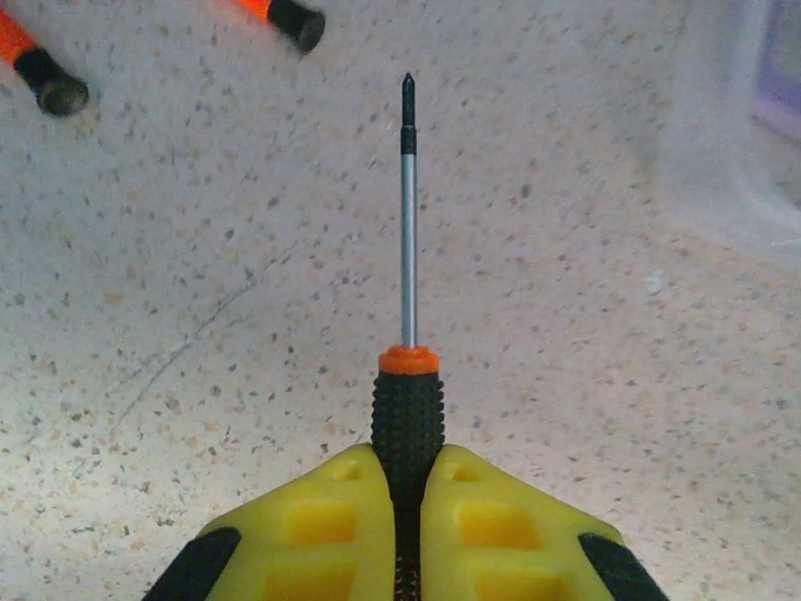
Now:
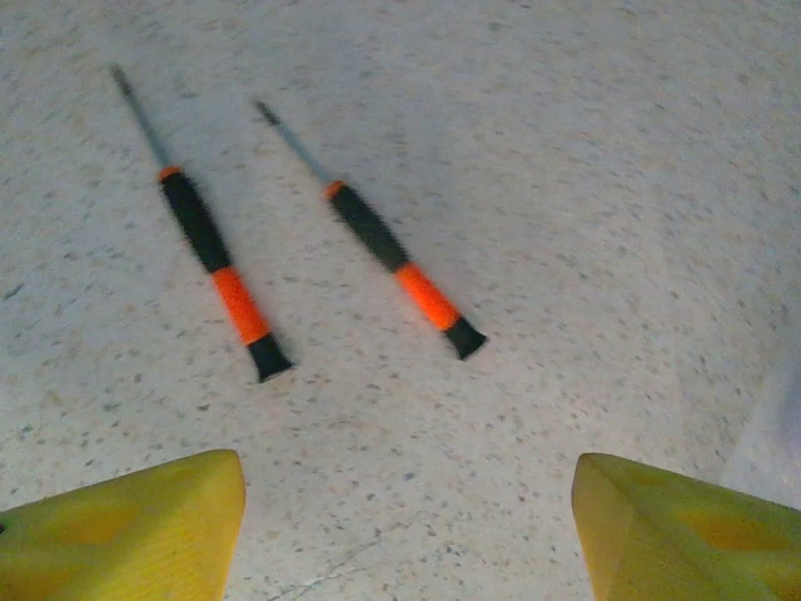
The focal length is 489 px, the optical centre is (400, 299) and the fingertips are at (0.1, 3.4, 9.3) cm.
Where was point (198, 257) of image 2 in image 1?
out of view
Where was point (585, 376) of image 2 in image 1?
[463, 57]
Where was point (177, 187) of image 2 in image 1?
out of view
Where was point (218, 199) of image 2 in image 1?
out of view
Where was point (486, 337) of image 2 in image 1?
[319, 12]
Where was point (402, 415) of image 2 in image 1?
[247, 135]
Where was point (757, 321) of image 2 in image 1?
out of view
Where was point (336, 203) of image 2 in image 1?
out of view
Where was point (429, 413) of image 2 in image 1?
[281, 127]
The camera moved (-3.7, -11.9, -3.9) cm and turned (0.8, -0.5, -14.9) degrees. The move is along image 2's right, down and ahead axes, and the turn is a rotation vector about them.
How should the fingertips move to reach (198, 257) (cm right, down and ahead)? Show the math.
Match in image 1: out of view, so can't triangulate
Depth ~ 19.7 cm
Right of the camera = (x - centre x) * depth / focal length = (198 - 400) * 19.7 / 489 = -8.1 cm
Down from the camera = (y - centre y) * depth / focal length = (257 - 299) * 19.7 / 489 = -1.7 cm
Offset = (right, down, depth) - fingertips = (-8.1, -1.7, 19.7) - (0.1, 3.4, 9.3) = (-8.2, -5.1, 10.4) cm
Between the fingers? no
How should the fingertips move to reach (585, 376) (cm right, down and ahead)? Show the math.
Match in image 1: (463, 57)
Lens distortion: small
Without the rotation = (463, 57) rotated by (-0.8, 0.5, 14.9) degrees = (526, 90)
Parallax in y = 90 - 376 = -286 px
Pixels from centre = 90 - 299 = -209 px
Depth = (focal length * move down - pixels from centre * move ahead) / parallax = (489 * (-11.9) - (-209) * (-3.9)) / (-286) = (-5819.1 - 815.1) / (-286) = -6634.2 / (-286) = 23.2 cm
Right of the camera = (x - centre x) * depth / focal length = (585 - 400) * 23.2 / 489 = 8.8 cm
Down from the camera = (y - centre y) * depth / focal length = (376 - 299) * 23.2 / 489 = 3.7 cm
Offset = (right, down, depth) - fingertips = (8.8, 3.7, 23.2) - (0.1, 3.4, 9.3) = (8.7, 0.3, 13.9) cm
Between the fingers? no
